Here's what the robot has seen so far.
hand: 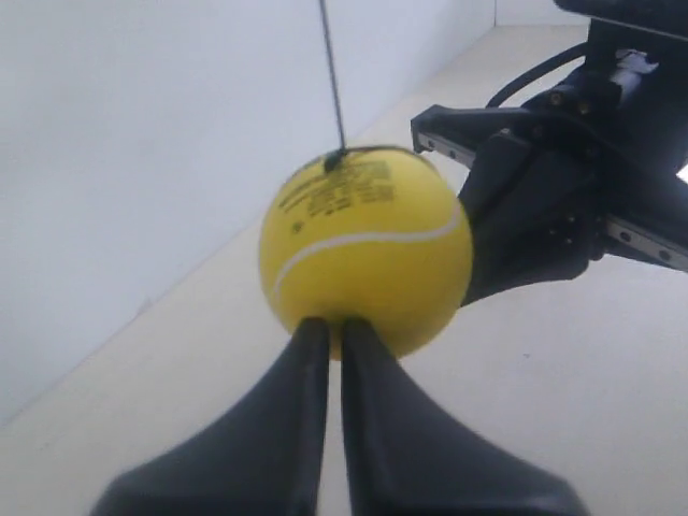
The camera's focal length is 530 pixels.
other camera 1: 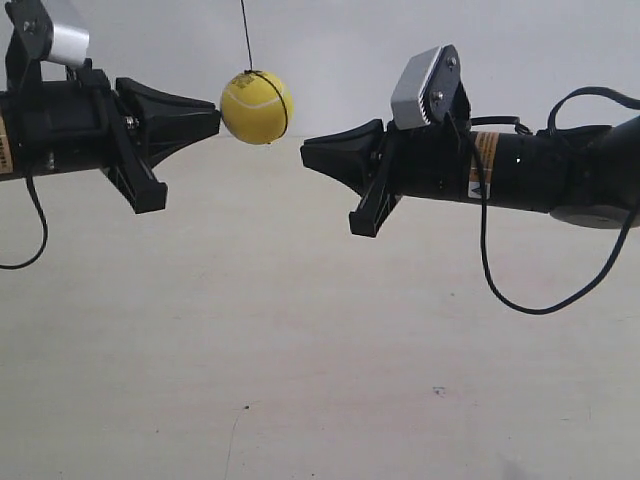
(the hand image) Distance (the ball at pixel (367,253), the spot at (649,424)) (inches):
11.6
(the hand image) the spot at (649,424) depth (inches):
12.9
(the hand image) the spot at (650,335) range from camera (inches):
15.0
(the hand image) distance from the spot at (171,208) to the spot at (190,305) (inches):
3.8
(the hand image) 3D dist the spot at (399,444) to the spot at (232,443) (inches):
0.8
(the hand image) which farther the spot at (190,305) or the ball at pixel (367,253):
spot at (190,305)
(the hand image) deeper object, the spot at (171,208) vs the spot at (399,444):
spot at (171,208)
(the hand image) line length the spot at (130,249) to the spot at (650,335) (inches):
16.7
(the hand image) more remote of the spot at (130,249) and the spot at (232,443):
spot at (130,249)
